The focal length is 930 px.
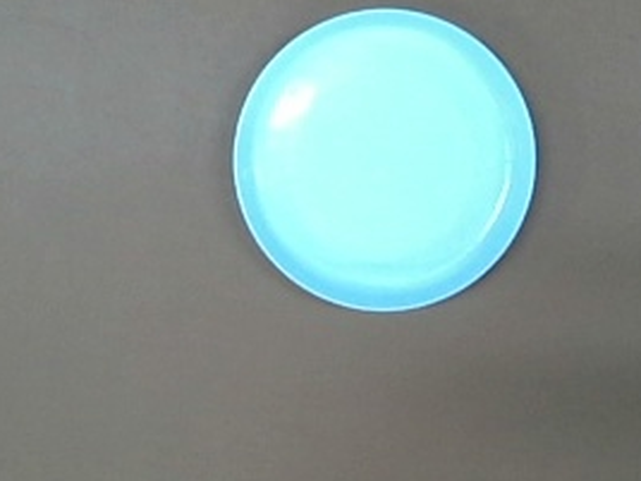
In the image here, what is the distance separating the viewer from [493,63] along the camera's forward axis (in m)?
0.559

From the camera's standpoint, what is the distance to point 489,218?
578mm

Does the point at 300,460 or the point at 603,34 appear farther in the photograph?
the point at 300,460

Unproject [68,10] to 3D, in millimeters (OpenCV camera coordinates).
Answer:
(-160, -146, 592)

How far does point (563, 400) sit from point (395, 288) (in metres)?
0.131

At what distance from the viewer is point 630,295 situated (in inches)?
22.98

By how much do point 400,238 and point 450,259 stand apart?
1.35 inches

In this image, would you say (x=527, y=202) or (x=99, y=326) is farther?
(x=99, y=326)

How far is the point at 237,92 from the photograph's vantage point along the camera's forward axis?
1.933 feet

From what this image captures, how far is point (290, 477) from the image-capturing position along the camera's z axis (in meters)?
0.610

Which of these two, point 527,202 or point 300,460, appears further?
point 300,460

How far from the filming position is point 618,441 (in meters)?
0.593

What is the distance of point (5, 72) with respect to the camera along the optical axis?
598mm

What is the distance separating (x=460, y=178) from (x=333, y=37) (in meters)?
0.118

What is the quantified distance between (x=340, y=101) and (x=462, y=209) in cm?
10.2

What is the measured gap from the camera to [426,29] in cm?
56.5

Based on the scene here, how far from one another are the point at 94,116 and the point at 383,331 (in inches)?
9.11

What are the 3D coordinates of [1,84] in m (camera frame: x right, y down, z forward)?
(-0.205, -0.100, 0.599)

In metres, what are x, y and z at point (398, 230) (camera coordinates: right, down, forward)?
(0.049, -0.006, 0.586)

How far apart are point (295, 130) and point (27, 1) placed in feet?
0.626

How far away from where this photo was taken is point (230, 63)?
588mm
